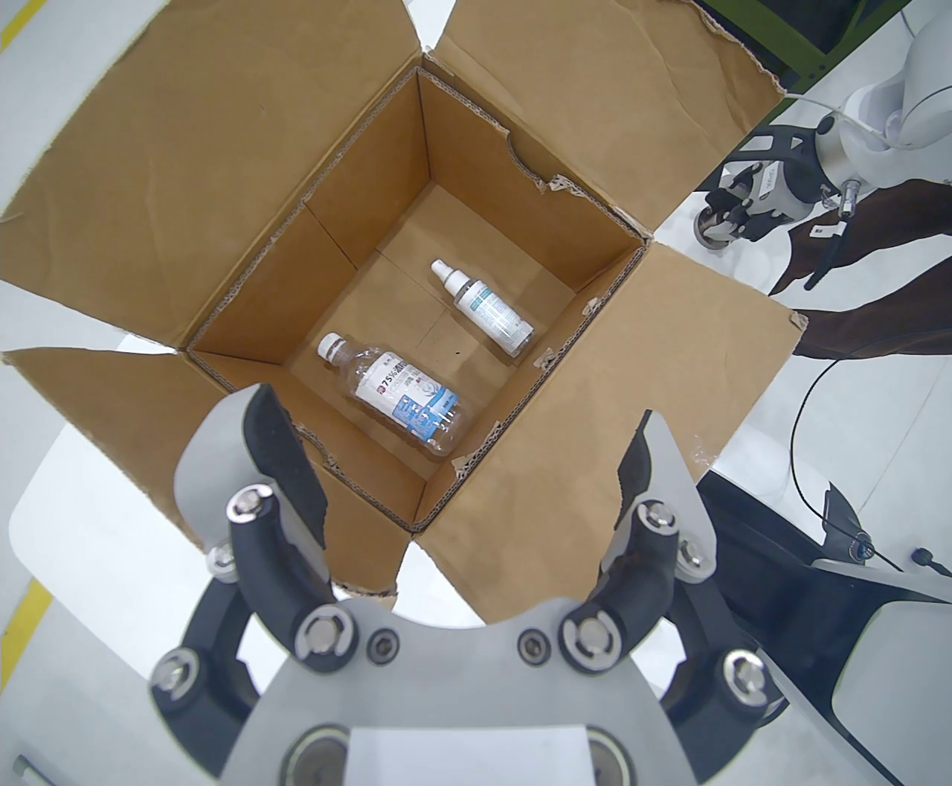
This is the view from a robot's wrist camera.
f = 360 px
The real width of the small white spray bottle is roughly 1.6 inches.
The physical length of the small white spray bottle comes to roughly 5.6 inches.
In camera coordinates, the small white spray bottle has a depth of 15.3 inches.
